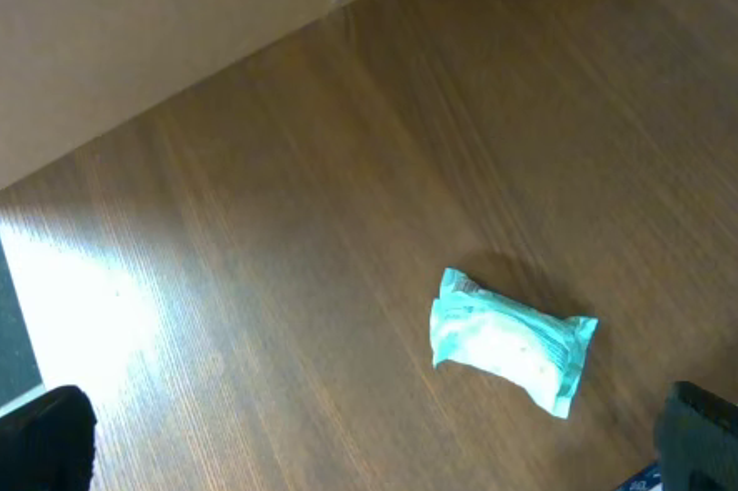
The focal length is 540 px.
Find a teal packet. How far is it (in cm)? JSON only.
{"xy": [492, 333], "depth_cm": 39.1}
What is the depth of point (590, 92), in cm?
49.2
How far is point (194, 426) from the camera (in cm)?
42.9
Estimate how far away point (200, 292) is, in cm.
46.6
